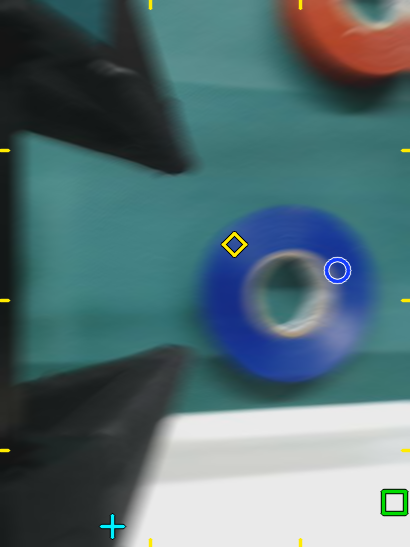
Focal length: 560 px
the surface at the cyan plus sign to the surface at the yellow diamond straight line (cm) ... 15
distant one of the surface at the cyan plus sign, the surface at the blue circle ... surface at the blue circle
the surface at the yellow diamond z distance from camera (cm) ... 23
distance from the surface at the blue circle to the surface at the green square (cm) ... 12
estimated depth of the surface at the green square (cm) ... 26
